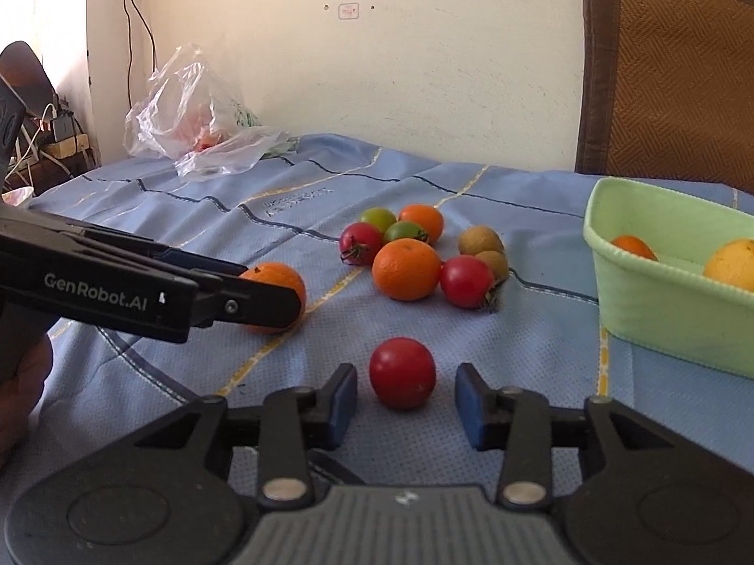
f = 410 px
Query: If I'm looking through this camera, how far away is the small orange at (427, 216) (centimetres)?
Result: Approx. 27.9 centimetres.
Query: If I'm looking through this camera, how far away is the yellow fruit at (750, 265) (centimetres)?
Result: Approx. 15.9 centimetres.
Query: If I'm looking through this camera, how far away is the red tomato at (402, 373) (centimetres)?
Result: Approx. 13.9 centimetres.
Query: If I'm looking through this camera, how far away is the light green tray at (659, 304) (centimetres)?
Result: Approx. 16.3 centimetres.
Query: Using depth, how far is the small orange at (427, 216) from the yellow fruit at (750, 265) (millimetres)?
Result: Approx. 211 millimetres.
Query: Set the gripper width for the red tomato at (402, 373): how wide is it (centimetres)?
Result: Approx. 2.4 centimetres.
